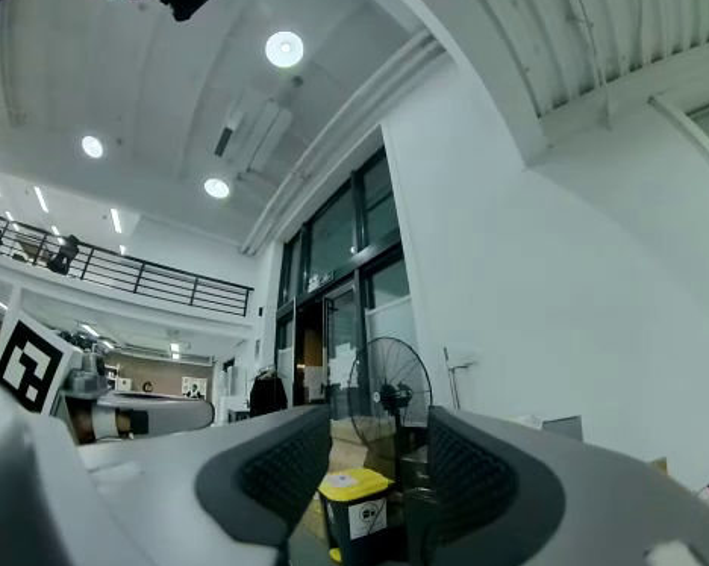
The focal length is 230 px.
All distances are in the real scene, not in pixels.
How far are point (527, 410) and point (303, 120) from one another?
491.9 centimetres

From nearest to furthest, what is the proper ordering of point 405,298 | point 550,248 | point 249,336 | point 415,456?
point 415,456, point 550,248, point 405,298, point 249,336

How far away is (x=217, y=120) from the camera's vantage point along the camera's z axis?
11.286ft

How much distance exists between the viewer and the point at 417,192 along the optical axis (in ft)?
6.685

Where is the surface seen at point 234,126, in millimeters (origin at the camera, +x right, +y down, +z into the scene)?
(-1919, -2470, 3072)

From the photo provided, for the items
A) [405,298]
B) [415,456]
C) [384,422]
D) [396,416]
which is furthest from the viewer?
[405,298]

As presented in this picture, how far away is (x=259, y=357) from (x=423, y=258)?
3.726m

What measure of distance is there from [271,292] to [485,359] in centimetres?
428.8

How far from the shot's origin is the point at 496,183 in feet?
4.689

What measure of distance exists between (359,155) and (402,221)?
1.994 meters

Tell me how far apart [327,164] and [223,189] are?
7.548 ft

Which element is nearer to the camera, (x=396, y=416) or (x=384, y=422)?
(x=396, y=416)

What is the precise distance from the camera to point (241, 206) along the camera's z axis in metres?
5.155

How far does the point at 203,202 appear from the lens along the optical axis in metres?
4.943

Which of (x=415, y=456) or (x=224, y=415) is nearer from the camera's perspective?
(x=415, y=456)

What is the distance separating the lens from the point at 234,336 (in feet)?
16.383

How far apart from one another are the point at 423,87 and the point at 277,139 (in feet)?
8.475

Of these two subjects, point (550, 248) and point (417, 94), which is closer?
point (550, 248)

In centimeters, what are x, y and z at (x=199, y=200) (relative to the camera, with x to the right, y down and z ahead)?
(-375.0, -201.2, 491.4)

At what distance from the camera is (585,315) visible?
835 mm

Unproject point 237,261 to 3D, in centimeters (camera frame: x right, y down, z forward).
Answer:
(-297.3, -57.6, 554.6)

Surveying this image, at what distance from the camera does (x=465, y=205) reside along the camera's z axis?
1.594 m

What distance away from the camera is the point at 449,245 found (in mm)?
1628
